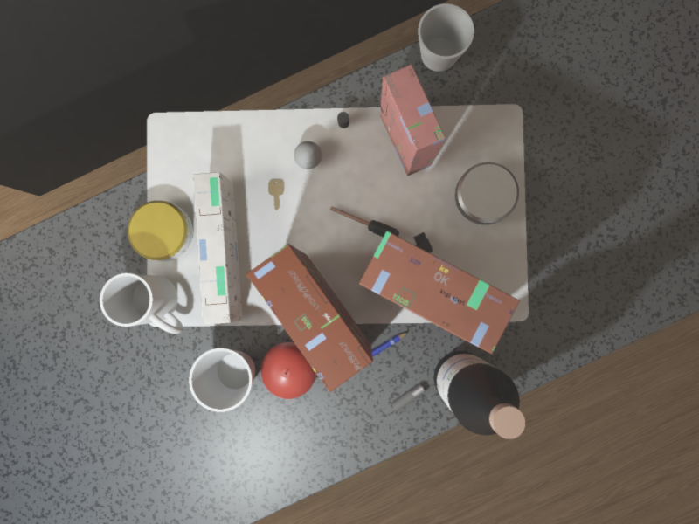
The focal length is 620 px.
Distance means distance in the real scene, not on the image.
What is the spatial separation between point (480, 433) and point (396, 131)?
394 mm

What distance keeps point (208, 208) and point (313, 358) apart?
26.8 centimetres

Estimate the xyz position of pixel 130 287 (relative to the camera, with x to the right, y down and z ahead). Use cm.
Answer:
(-30.8, 3.6, 87.2)

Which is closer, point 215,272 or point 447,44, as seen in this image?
point 215,272

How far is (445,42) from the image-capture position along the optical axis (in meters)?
0.90

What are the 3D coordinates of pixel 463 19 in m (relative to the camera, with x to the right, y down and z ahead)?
(0.154, -0.327, 0.835)

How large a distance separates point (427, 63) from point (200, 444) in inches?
24.91

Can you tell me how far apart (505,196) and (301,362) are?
0.36 m

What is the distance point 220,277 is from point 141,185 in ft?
0.69

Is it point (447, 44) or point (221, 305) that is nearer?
point (221, 305)

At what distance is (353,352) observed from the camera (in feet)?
2.22

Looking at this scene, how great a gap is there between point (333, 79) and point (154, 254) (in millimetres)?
991

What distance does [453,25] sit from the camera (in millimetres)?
862

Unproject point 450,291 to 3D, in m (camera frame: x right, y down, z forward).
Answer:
(0.106, 0.031, 0.653)

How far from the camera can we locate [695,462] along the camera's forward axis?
161.9cm

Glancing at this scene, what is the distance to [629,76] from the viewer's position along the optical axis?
893 millimetres

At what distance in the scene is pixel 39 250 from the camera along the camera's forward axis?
90.5 cm

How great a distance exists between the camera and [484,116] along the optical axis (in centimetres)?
89.5

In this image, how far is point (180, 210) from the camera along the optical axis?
87.1 cm

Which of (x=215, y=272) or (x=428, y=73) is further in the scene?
(x=428, y=73)

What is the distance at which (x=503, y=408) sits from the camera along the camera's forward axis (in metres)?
0.58
